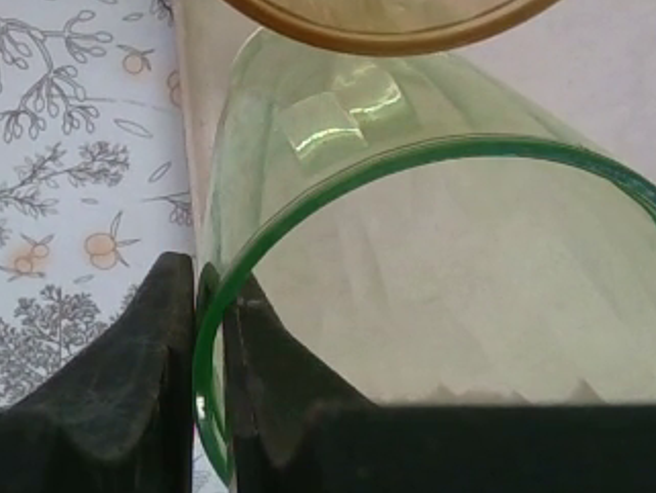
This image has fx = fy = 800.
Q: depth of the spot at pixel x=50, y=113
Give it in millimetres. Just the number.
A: 265
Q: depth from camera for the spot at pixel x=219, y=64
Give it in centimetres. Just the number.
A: 26.2
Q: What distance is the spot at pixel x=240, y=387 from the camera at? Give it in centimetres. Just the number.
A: 9.0
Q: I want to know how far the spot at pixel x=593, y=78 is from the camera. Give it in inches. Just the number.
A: 11.1
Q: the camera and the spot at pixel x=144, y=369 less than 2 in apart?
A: No.
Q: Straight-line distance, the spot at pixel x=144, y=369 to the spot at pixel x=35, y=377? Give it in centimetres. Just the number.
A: 24.5
